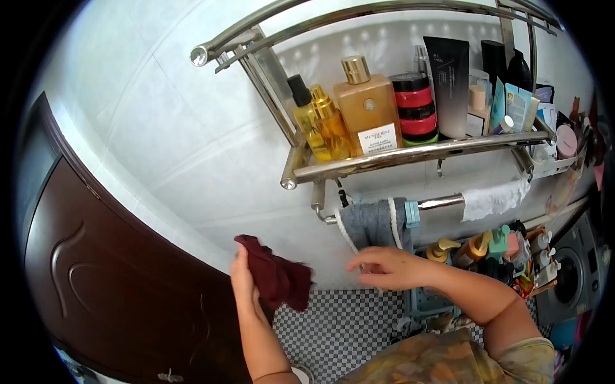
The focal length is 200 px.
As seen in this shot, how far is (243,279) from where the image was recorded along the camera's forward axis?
12.56 inches

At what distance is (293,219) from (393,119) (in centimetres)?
52.3

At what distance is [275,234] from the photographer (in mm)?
765

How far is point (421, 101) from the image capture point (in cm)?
20.2

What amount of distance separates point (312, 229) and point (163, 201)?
0.689 meters

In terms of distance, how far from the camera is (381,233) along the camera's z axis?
353 mm

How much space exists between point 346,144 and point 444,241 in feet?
1.130

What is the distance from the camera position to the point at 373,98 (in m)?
0.198

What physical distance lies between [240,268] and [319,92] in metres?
0.314

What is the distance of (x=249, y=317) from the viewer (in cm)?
30.4

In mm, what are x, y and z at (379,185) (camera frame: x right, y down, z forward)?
(155, -36, 477)

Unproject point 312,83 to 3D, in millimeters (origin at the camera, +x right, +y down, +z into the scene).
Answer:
(-10, -200, 296)

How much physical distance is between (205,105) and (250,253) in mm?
322

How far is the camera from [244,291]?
313 mm

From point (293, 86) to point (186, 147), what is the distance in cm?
37.6

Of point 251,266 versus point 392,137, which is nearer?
point 392,137

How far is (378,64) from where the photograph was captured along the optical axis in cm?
25.6

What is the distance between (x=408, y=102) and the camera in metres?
0.206

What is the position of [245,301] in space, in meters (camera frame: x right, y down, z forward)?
(-0.134, 0.188, 0.311)
